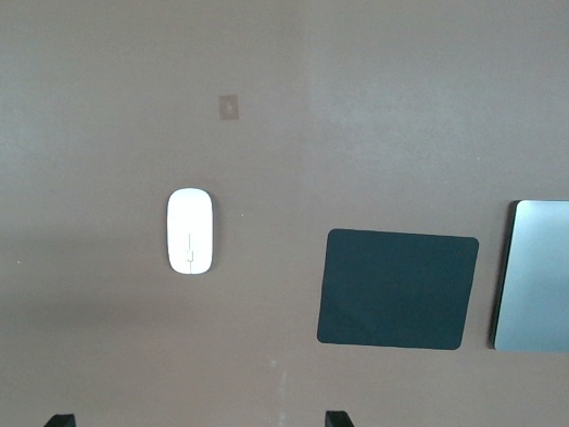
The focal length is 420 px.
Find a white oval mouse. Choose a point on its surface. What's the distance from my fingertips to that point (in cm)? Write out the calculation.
Where the fingertips would meet: at (202, 420), depth ≈ 16.4 cm
White oval mouse: at (190, 217), depth ≈ 54.5 cm
Forward = object depth − fingertip depth = 54.5 − 16.4 = 38.1 cm
Right of the fingertips ≈ -4.0 cm
Down from the fingertips ≈ -11.8 cm
Distance = √(forward² + right² + down²) = √(38.1² + (-4.0)² + (-11.8)²) = 40.1 cm
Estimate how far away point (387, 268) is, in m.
0.577
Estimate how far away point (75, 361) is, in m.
0.605
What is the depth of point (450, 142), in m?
0.539
